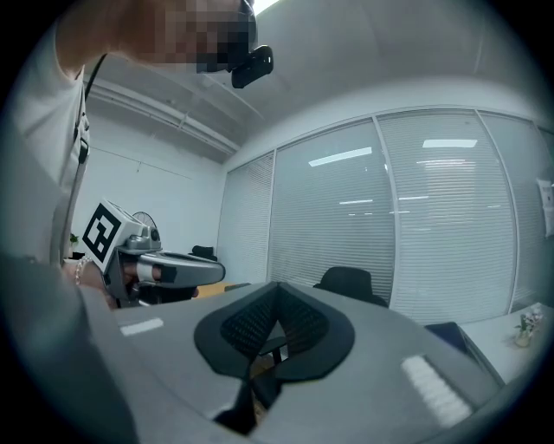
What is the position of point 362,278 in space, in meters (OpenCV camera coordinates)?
(0.501, 0.354, 0.653)

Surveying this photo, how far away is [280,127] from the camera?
149.6 cm

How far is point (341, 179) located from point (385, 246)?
0.59 metres

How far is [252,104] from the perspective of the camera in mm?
1862

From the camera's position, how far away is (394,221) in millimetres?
685

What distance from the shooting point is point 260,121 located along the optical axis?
1.81m

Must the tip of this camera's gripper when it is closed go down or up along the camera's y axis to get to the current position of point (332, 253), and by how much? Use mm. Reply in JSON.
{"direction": "down", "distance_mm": 208}

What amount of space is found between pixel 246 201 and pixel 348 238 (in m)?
1.24

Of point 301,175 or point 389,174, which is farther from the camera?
point 301,175

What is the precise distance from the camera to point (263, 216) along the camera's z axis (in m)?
1.40

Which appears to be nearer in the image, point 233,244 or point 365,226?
point 365,226

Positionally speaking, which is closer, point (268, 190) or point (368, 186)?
point (368, 186)

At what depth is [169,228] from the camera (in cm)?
154.5

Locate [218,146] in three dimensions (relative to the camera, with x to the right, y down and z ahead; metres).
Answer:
(-0.935, -1.156, 1.828)

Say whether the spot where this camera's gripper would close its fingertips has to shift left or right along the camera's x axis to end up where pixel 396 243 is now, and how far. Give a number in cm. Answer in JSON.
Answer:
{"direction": "right", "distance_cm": 76.1}

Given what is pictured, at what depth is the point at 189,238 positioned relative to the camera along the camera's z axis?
1741 millimetres

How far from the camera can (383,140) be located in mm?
749

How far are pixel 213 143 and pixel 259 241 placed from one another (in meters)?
1.66

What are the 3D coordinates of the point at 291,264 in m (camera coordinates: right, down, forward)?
(0.123, 0.407, 1.111)

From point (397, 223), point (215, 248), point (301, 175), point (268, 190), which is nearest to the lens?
point (397, 223)

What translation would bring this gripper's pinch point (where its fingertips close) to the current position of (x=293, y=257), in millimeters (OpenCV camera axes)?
(144, 291, 1007)

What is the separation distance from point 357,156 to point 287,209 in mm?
764

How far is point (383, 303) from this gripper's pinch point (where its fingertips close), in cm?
84.0

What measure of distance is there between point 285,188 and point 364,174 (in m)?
0.73

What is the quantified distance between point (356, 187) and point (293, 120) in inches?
45.22

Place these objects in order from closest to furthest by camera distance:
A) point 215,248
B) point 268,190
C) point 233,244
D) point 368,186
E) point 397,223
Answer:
point 397,223, point 368,186, point 268,190, point 233,244, point 215,248

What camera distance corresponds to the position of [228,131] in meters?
2.18
